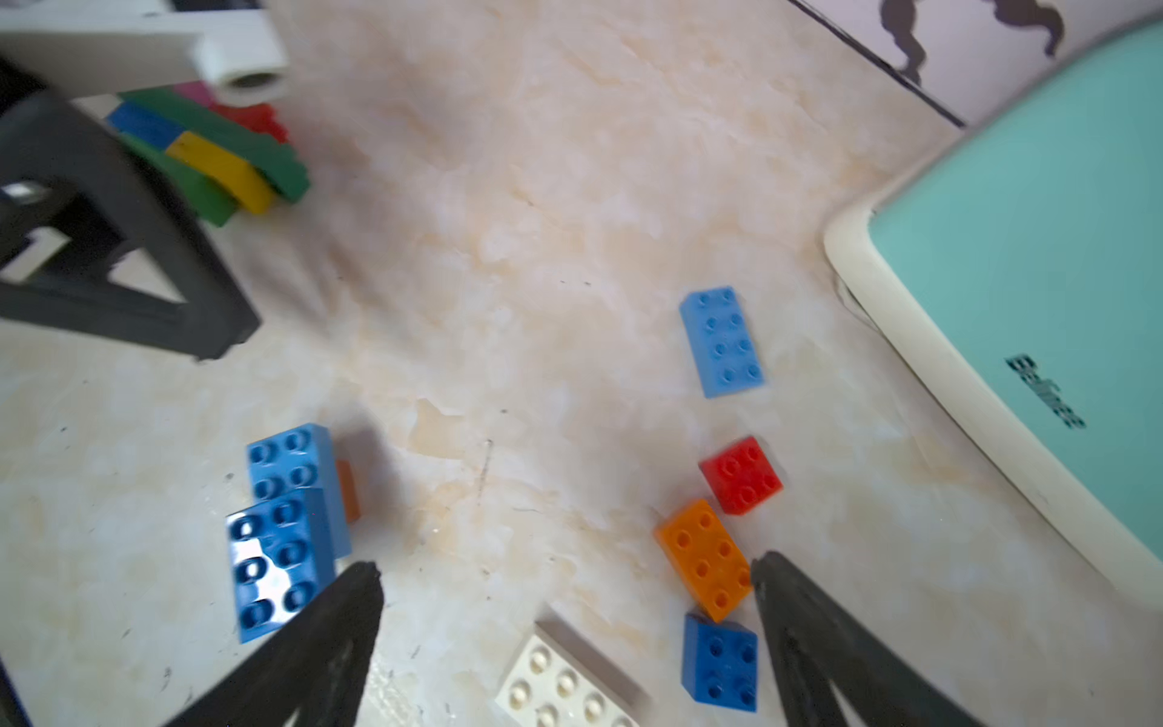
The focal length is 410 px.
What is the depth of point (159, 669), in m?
0.203
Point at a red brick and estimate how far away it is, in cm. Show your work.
Location: (740, 474)
Edge pixels: (713, 493), (769, 461)
Size in pixels = sqrt((769 - 713)^2 + (493 - 461)^2) = 64 px
Physical size ≈ 3.8 cm
Depth = focal length * physical size / size in pixels = 410 * 3.8 / 64 = 24.3 cm
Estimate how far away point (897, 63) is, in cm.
39.1
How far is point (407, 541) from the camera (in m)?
0.230
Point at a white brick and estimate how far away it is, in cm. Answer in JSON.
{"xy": [564, 689], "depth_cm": 19.8}
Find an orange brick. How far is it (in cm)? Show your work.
Location: (705, 557)
Edge pixels: (681, 578), (734, 543)
Size in pixels = sqrt((734 - 681)^2 + (578 - 543)^2) = 64 px
Physical size ≈ 3.5 cm
Depth = focal length * physical size / size in pixels = 410 * 3.5 / 64 = 22.4 cm
